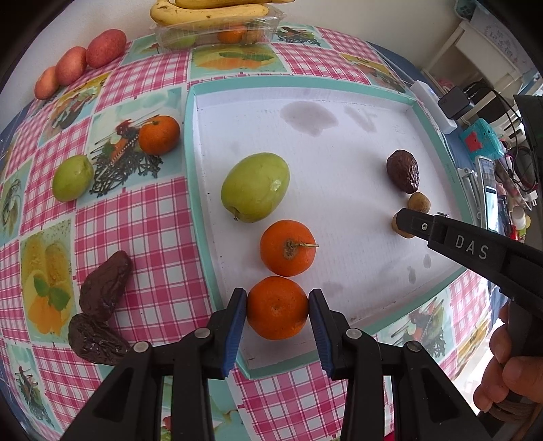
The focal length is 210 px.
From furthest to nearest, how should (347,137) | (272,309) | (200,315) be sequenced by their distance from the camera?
(347,137) > (200,315) > (272,309)

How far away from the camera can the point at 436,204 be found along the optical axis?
0.19m

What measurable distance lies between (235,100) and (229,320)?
0.19 meters

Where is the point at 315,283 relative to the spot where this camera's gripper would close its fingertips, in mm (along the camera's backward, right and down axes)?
(-16, 30, -3)

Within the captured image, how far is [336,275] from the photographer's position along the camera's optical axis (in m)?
0.15

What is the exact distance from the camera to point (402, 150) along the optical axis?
0.525 feet

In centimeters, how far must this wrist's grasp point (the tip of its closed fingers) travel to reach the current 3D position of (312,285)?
3.1

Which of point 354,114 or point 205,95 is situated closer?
point 205,95

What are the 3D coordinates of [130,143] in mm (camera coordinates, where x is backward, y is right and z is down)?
(-144, -134, -89)

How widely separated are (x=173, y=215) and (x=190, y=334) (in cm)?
9.6

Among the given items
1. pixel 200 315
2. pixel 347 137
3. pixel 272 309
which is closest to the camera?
pixel 272 309

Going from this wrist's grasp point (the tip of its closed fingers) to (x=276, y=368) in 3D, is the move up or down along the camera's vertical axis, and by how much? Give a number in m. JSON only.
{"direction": "down", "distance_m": 0.043}

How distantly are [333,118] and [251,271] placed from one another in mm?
171

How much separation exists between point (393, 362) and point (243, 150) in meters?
0.17

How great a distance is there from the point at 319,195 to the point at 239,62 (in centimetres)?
19.2

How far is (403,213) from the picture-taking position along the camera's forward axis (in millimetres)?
142

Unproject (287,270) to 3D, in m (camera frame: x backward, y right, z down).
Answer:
(-0.121, 0.007, 0.018)

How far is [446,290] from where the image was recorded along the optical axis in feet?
0.57

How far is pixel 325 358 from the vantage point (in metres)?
0.07

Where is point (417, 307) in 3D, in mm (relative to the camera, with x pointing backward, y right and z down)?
(-129, 111, 54)

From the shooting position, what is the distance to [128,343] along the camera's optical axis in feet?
0.36

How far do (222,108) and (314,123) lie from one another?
89 millimetres

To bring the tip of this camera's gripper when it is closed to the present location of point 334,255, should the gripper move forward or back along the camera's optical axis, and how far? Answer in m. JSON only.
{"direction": "forward", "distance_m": 0.023}

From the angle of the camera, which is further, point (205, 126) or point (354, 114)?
point (354, 114)

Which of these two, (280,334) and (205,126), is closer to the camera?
(280,334)

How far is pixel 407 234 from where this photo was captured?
0.514 ft

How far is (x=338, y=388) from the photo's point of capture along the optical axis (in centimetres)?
13.1
